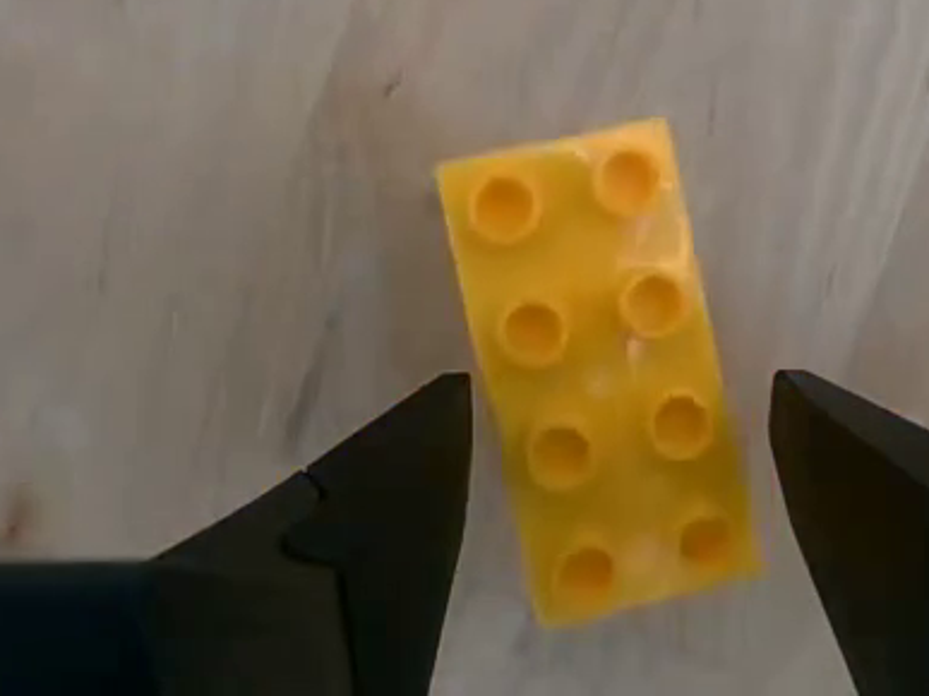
How far should the jaws open to grab the yellow brick?
1. 4.7 cm
2. 3.0 cm
3. 1.9 cm
4. 7.5 cm
2.
What's the real length of the yellow brick, longest dimension?
1. 6.0 cm
2. 12.9 cm
1.
